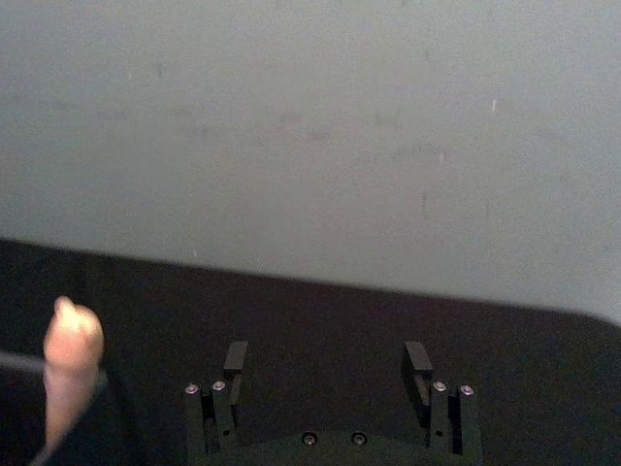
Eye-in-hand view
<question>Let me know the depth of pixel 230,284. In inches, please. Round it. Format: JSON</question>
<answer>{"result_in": 16}</answer>
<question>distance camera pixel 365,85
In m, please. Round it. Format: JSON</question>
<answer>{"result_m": 0.34}</answer>
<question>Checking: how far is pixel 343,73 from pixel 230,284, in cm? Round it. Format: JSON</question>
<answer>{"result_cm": 24}</answer>
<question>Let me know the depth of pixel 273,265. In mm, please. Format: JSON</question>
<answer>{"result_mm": 444}</answer>
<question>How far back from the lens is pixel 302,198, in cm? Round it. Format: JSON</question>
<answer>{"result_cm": 40}</answer>
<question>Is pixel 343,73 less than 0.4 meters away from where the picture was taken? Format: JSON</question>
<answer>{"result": true}</answer>
